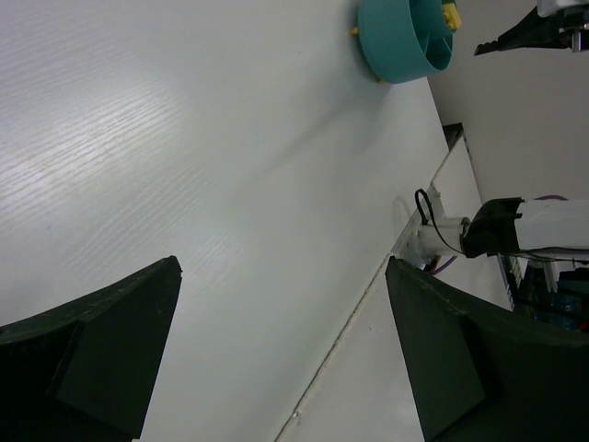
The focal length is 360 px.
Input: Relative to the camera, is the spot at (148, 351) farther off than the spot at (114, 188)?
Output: nope
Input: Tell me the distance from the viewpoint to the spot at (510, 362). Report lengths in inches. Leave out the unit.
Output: 2.5
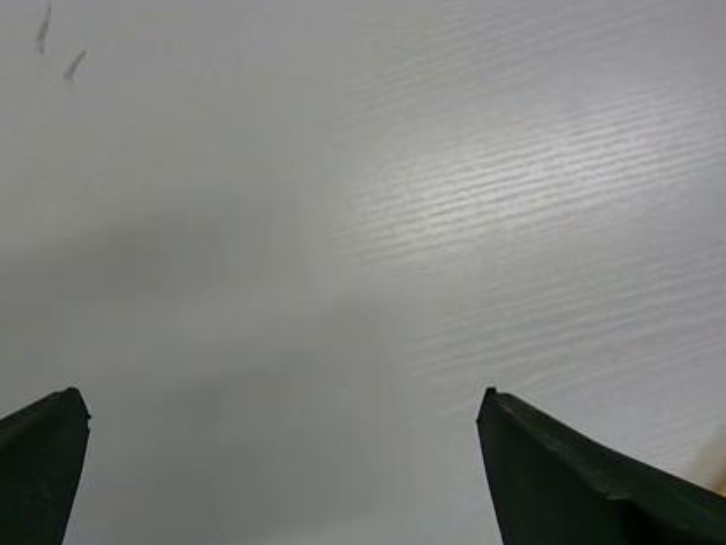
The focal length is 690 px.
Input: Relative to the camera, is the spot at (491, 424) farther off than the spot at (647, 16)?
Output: nope
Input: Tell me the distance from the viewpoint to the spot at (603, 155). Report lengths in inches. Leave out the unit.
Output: 10.9
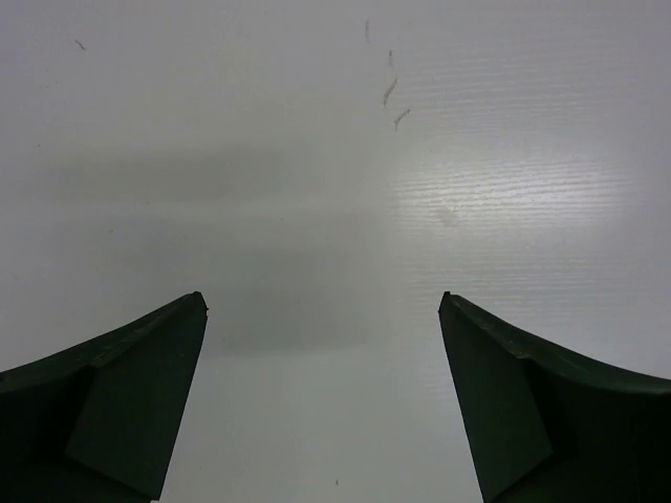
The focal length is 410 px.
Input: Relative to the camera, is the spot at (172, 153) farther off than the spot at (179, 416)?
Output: yep
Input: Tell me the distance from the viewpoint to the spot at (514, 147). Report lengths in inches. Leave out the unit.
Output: 10.3
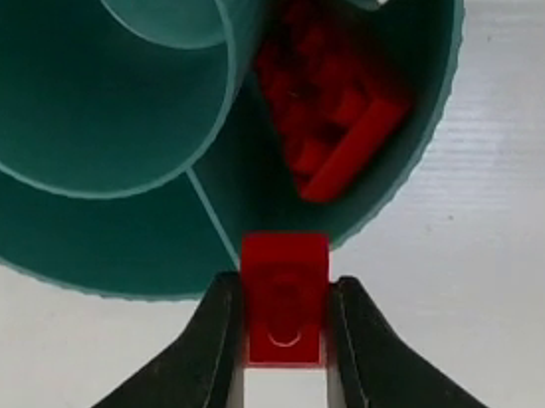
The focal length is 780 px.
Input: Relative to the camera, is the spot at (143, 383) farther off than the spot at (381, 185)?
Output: nope
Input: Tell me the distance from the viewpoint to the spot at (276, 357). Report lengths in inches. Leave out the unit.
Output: 5.4
